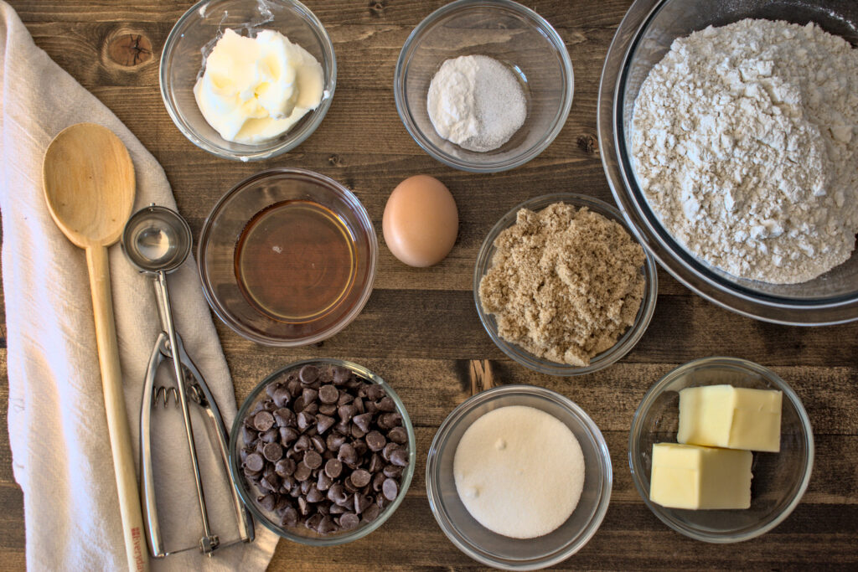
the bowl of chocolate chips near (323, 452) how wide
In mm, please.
about 108 millimeters
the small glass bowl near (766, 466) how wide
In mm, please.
about 114 millimeters
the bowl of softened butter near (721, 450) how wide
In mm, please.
about 112 millimeters
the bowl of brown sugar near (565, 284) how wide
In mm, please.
about 109 millimeters
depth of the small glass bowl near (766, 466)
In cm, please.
about 42.0 centimeters
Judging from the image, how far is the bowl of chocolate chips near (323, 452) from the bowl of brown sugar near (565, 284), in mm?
about 169 millimeters
